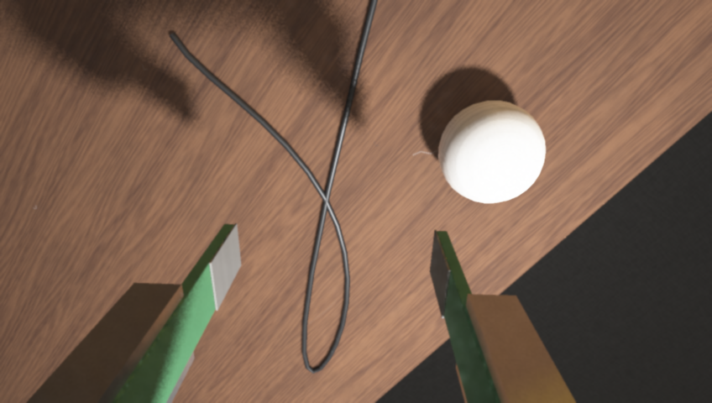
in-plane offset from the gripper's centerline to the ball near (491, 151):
Right: 7.8 centimeters, up: 3.0 centimeters.
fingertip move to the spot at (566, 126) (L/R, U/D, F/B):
Right: 14.1 centimeters, up: 3.0 centimeters, forward: 10.5 centimeters.
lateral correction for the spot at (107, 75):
Left.
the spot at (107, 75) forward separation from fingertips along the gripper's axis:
10.3 centimeters.
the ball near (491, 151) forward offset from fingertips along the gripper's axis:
4.8 centimeters.
